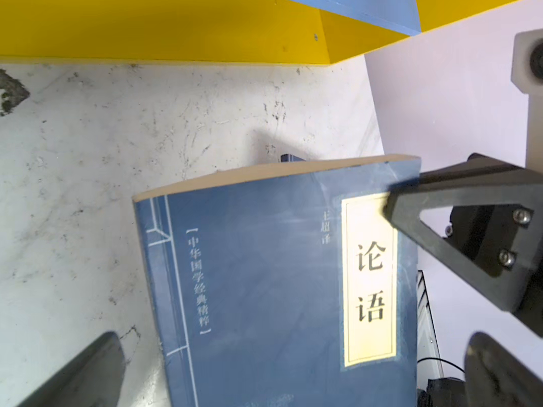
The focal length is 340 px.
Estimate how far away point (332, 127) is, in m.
0.52
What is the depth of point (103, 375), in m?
0.08
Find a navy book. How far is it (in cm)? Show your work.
Position in the image: (281, 262)
Edges: (154, 311), (416, 311)
Apparent size = 416 - 154 = 262 px
Actual size ≈ 13.5 cm
Depth = focal length · actual size / apparent size = 340 · 13.5 / 262 = 17.5 cm
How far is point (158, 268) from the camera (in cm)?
14.6
